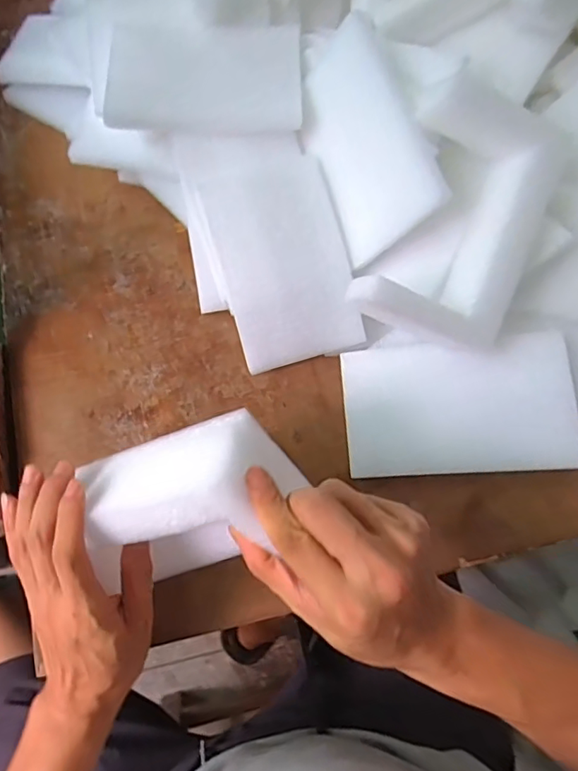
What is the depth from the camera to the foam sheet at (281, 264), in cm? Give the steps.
Edge pixels: (255, 163), (310, 358)
True size across the view ≈ 18.0 cm
Apparent size = sqrt((310 - 255)^2 + (358 - 163)^2) = 203 px
Focal length ≈ 530 px
Distance = focal length * true size / apparent size = 530 * 18.0 / 203 = 47.0 cm
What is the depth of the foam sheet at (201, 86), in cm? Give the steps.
Edge pixels: (105, 81), (302, 82)
True size across the view ≈ 18.0 cm
Apparent size = sqrt((302 - 105)^2 + (82 - 81)^2) = 197 px
Distance = focal length * true size / apparent size = 530 * 18.0 / 197 = 48.4 cm
